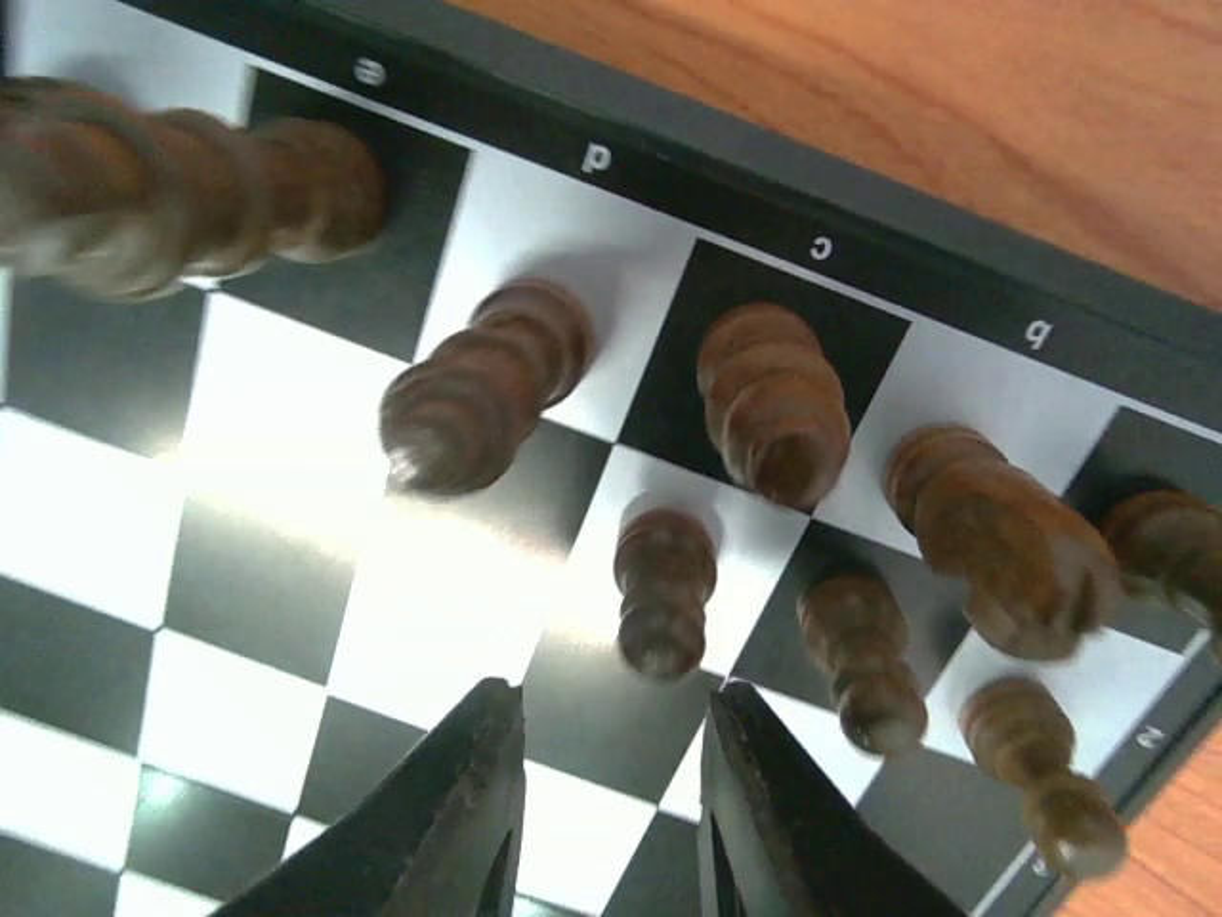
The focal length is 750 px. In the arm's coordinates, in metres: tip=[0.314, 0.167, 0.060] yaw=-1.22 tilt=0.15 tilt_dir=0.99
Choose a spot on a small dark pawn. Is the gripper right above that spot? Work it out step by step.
Small dark pawn: at (663, 553)
Spot straight below the gripper: (636, 612)
Gap right in the image ≈ 0.005 m
Gap up in the image ≈ 0.015 m
Image right, in the arm's axes = (cos(yaw), sin(yaw)) = (cos(-1.22), sin(-1.22)) = (0.344, -0.939)
Image up, in the arm's axes = (-sin(yaw), cos(yaw)) = (0.939, 0.344)
Move = gap right × image right + gap up × image up = 0.005 × (0.344, -0.939) + 0.015 × (0.939, 0.344) = (0.016, 0.000) m
New position = tip + move = (0.314, 0.167) + (0.016, 0.000) = (0.330, 0.167) m
Distance to move = √(0.016² + 0.000²) = 0.016 m
Lined up (within 0.02 m)? 0.016 < 0.02, so yes
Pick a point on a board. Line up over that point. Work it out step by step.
Board: at (239, 629)
Spot straight below the gripper: (636, 612)
Gap right in the image ≈ -0.069 m
Gap up in the image ≈ -0.007 m
Image right, in the arm's axes = (cos(yaw), sin(yaw)) = (cos(-1.22), sin(-1.22)) = (0.344, -0.939)
Image up, in the arm's axes = (-sin(yaw), cos(yaw)) = (0.939, 0.344)
Move = gap right × image right + gap up × image up = -0.069 × (0.344, -0.939) + (-0.007) × (0.939, 0.344) = (-0.030, 0.062) m
New position = tip + move = (0.314, 0.167) + (-0.030, 0.062) = (0.284, 0.229) m
Distance to move = √((-0.030)² + 0.062²) = 0.069 m
Lined up before moving (within 0.02 m)? 0.069 ≥ 0.02, so no
